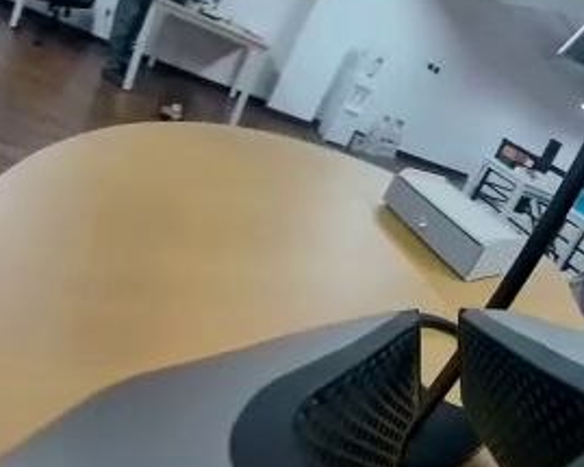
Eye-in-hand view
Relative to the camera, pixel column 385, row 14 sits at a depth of 2.90 m.
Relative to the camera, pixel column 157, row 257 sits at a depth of 0.35 m.
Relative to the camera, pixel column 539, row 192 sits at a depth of 1.99 m.
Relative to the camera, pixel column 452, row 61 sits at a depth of 3.33 m.
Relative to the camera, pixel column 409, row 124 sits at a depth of 3.80 m.
